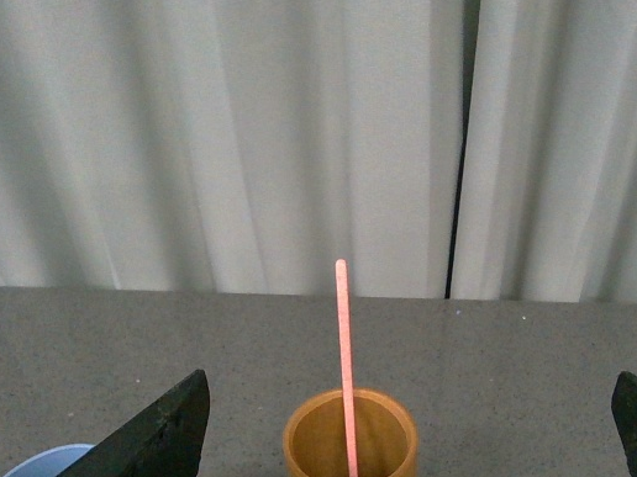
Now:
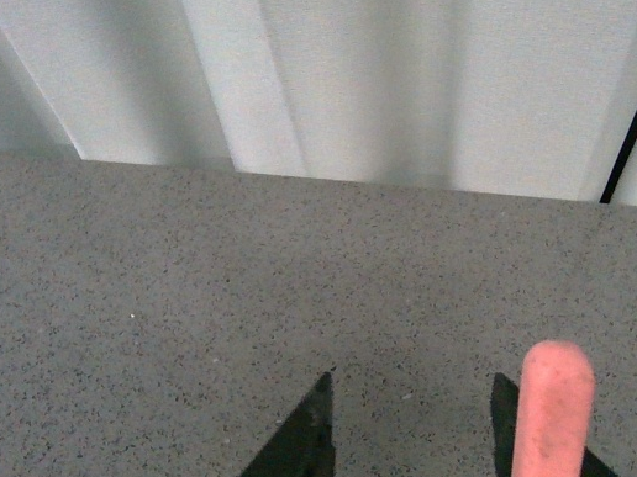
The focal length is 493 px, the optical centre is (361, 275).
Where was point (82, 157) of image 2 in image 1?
[117, 287]
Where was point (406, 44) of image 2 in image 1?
[323, 217]
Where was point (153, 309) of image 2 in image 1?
[179, 363]
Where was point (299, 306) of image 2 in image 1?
[267, 356]
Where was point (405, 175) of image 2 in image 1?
[327, 290]
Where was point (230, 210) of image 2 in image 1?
[220, 311]
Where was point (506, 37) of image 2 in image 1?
[371, 212]
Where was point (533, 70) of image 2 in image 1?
[387, 227]
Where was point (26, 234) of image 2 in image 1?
[86, 331]
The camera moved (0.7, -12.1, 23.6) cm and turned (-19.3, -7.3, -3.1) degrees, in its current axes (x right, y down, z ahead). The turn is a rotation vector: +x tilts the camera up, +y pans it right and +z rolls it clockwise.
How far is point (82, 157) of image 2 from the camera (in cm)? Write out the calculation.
Match in image 1: (117, 287)
Lens distortion: small
With the camera's turn undone = (117, 287) rotated by (19.3, 7.3, 3.1) degrees = (185, 108)
Disparity in x = 185 − 82 = 103 px
Pixels from centre = 185 − 361 = -176 px
Depth = (focal length × move right − pixels from centre × move ahead) / disparity = (493 × 0.7 − (-176) × 23.6) / 103 = (345.1 − (-4153.6)) / 103 = 4498.7 / 103 = 43.7 cm
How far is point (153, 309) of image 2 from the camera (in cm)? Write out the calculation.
Match in image 1: (179, 363)
Lens distortion: small
With the camera's turn undone = (179, 363) rotated by (19.3, 7.3, 3.1) degrees = (248, 187)
Disparity in y = 187 − 309 = -122 px
Pixels from centre = 187 − 275 = -88 px
Depth = (focal length × move down − pixels from centre × move ahead) / disparity = (493 × (-12.1) − (-88) × 23.6) / (-122) = (-5965.3 − (-2076.8)) / (-122) = -3888.5 / (-122) = 31.9 cm
